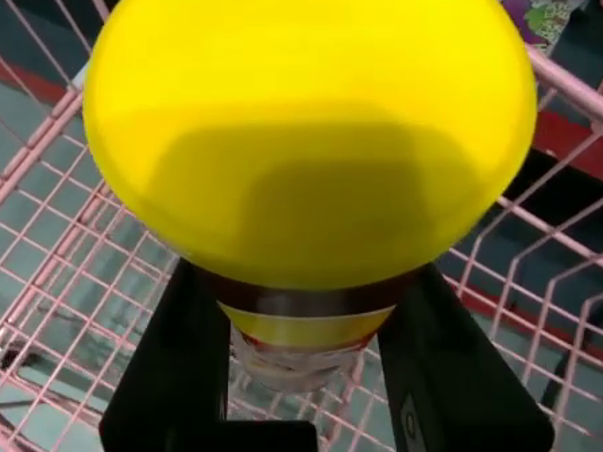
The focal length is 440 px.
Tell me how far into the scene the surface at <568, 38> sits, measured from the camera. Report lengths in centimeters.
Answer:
49.5 centimeters
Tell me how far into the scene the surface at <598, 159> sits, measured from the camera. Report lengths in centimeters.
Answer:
47.6 centimeters
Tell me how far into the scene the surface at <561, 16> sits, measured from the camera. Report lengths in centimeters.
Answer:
46.5 centimeters
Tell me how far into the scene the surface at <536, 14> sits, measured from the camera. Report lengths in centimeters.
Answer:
46.2 centimeters
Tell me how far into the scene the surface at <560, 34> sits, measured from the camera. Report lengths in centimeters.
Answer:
46.0 centimeters
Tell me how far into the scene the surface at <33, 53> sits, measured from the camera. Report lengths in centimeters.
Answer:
74.0 centimeters
